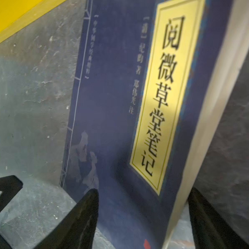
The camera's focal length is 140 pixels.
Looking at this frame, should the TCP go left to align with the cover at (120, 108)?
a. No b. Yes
b. Yes
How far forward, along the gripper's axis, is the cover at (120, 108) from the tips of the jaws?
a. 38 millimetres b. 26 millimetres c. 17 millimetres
a. 38 millimetres
